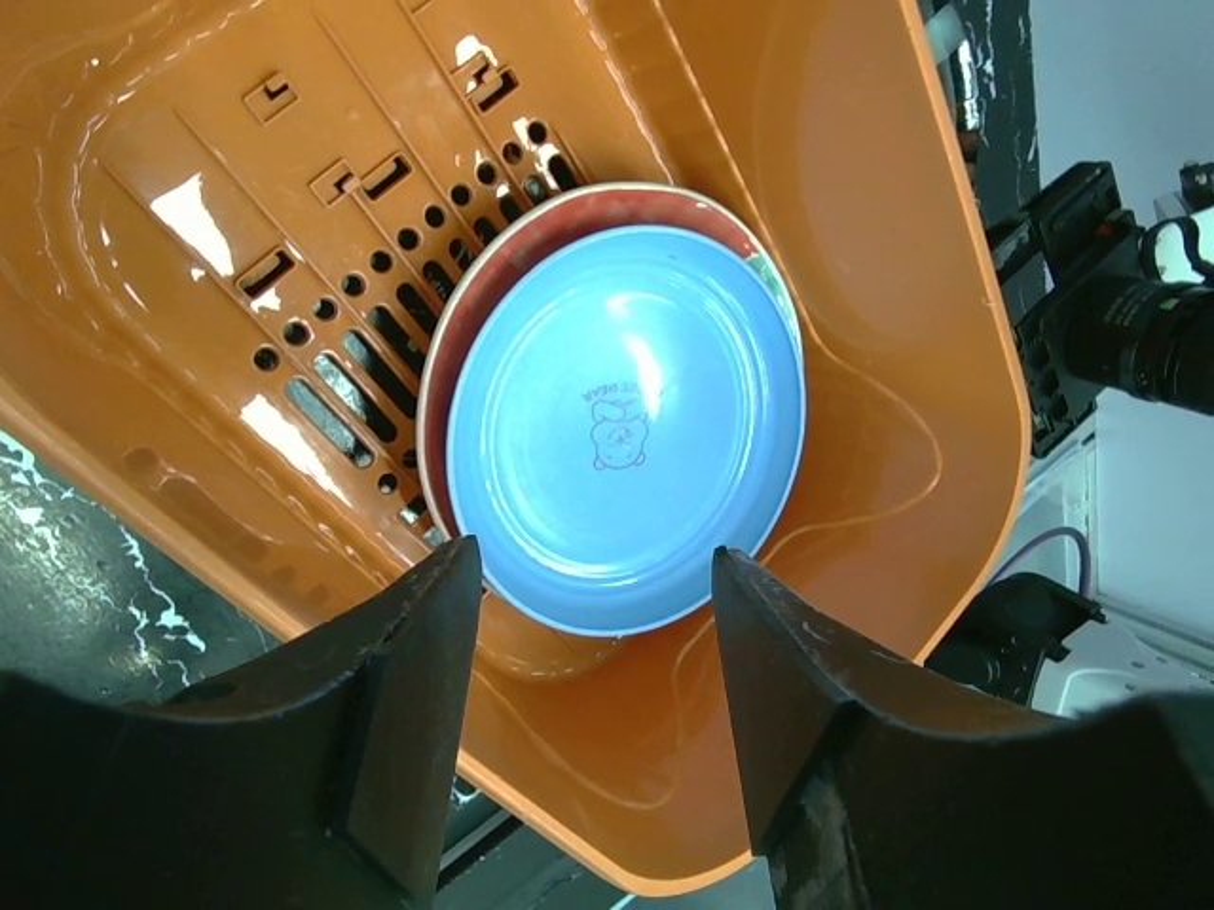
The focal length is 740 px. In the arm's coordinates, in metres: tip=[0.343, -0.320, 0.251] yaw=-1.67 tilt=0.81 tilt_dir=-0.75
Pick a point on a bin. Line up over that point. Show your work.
Bin: at (255, 188)
Spot straight below the gripper: (341, 399)
Gap right in the image ≈ -0.028 m
Gap up in the image ≈ 0.087 m
Image right, in the arm's axes = (cos(yaw), sin(yaw)) = (cos(-1.67), sin(-1.67)) = (-0.099, -0.995)
Image up, in the arm's axes = (-sin(yaw), cos(yaw)) = (0.995, -0.099)
Move = gap right × image right + gap up × image up = -0.028 × (-0.099, -0.995) + 0.087 × (0.995, -0.099) = (0.089, 0.019) m
Target = tip + move = (0.343, -0.320) + (0.089, 0.019) = (0.432, -0.301) m
Distance to move = √(0.089² + 0.019²) = 0.091 m
Already lined up (within 0.02 m)? 0.091 ≥ 0.02, so no
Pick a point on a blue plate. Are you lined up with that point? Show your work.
Blue plate: at (626, 435)
Spot straight below the gripper: (341, 399)
Gap right in the image ≈ 0.132 m
Gap up in the image ≈ -0.024 m
Image right, in the arm's axes = (cos(yaw), sin(yaw)) = (cos(-1.67), sin(-1.67)) = (-0.099, -0.995)
Image up, in the arm's axes = (-sin(yaw), cos(yaw)) = (0.995, -0.099)
Move = gap right × image right + gap up × image up = 0.132 × (-0.099, -0.995) + (-0.024) × (0.995, -0.099) = (-0.037, -0.129) m
Target = tip + move = (0.343, -0.320) + (-0.037, -0.129) = (0.306, -0.449) m
Distance to move = √((-0.037)² + (-0.129)²) = 0.134 m
Lined up (within 0.02 m)? 0.134 ≥ 0.02, so no
